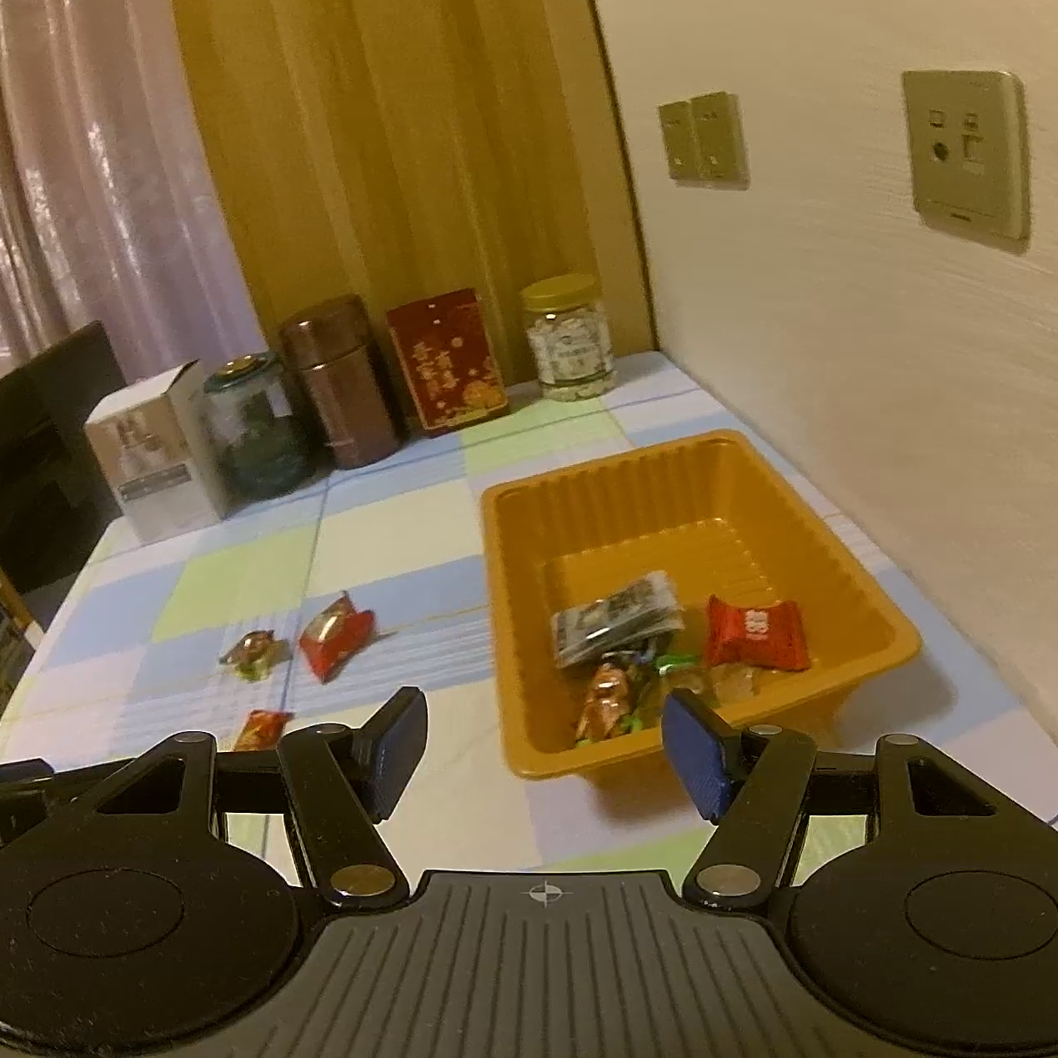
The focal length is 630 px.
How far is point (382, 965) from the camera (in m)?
0.04
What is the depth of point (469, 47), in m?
0.56
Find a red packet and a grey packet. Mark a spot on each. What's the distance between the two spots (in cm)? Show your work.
Red packet: at (755, 634), depth: about 36.0 cm
Grey packet: at (618, 617), depth: about 37.6 cm
Difference in the image plane: about 8.3 cm
Depth difference = 37.6 - 36.0 = 1.6 cm
Straight-line distance = sqrt(difference in the image plane^2 + depth difference^2) = sqrt(8.3^2 + 1.6^2) = 8.5 cm
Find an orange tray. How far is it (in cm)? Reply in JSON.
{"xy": [893, 617], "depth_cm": 28.8}
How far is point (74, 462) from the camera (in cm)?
79.0
